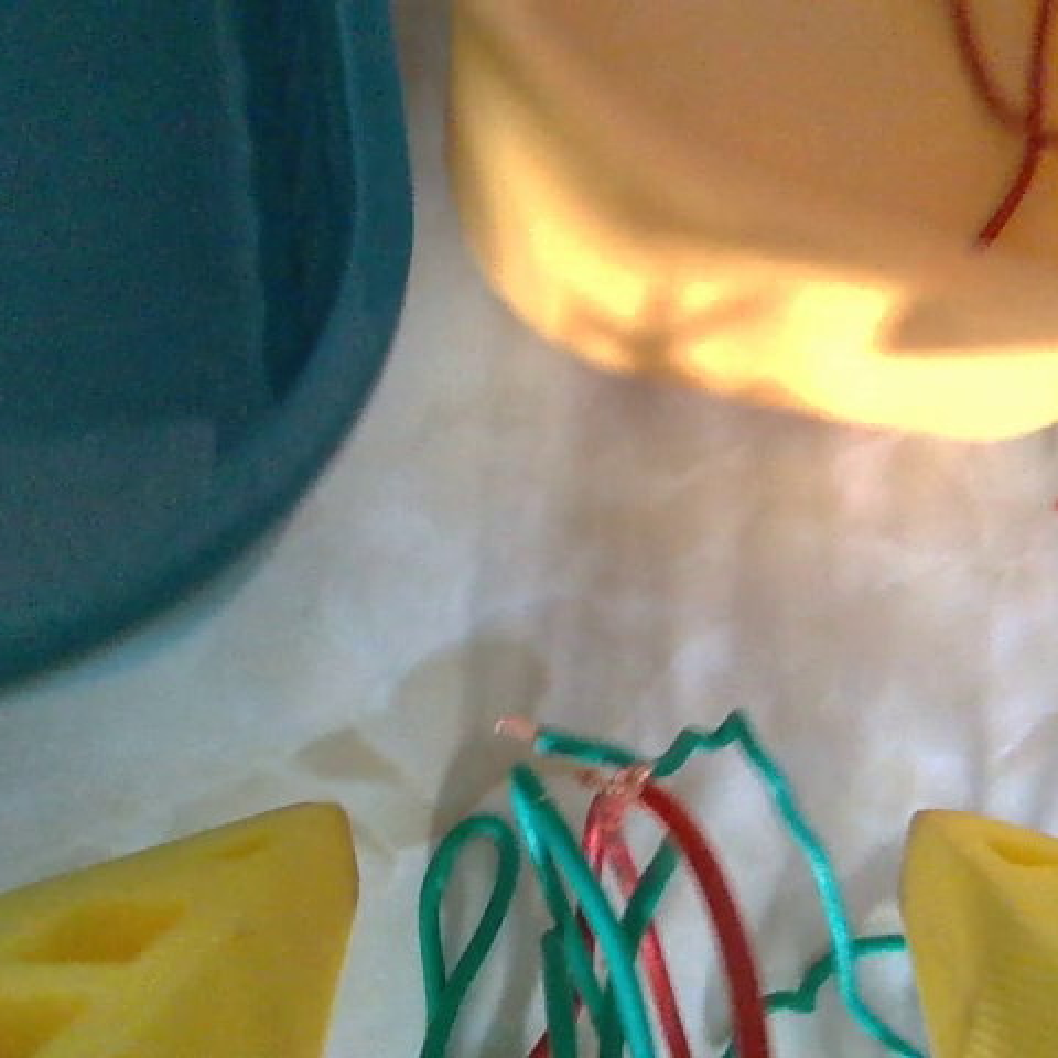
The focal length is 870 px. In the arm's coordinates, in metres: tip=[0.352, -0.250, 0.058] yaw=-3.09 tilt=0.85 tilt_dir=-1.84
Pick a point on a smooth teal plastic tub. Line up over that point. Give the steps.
Smooth teal plastic tub: pixel (173, 221)
Going straight down, the gripper lands at: (533, 849)
Offset right in the image ≈ -0.065 m
Offset up in the image ≈ 0.097 m
Image right, in the arm's axes = (cos(yaw), sin(yaw)) = (cos(-3.09), sin(-3.09)) = (-0.999, -0.052)
Image up, in the arm's axes = (-sin(yaw), cos(yaw)) = (0.052, -0.999)
Move = offset right · image right + offset up · image up = -0.065 · (-0.999, -0.052) + 0.097 · (0.052, -0.999) = (0.070, -0.094) m
Target = tip + move = (0.352, -0.250) + (0.070, -0.094) = (0.422, -0.344) m
Distance to move = √(0.070² + (-0.094)²) = 0.117 m
Lined up before moving (within 0.02 m)? 0.117 ≥ 0.02, so no
